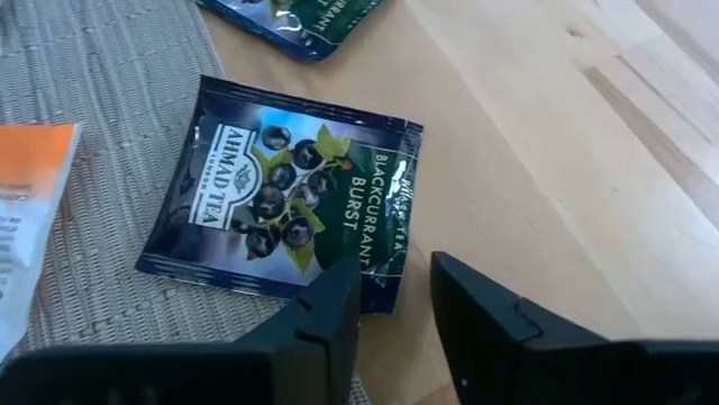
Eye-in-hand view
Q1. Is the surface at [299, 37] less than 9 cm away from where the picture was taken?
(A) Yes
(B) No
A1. B

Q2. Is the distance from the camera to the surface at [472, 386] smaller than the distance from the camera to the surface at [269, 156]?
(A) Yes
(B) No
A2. A

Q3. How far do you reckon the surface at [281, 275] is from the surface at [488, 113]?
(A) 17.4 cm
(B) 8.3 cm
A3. B

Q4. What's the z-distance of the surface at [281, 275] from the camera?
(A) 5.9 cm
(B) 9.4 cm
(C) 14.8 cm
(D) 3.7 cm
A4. B

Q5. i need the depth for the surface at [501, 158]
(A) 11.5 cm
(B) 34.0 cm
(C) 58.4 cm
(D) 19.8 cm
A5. A

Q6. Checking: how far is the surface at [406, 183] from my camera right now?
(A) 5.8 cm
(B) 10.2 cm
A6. B

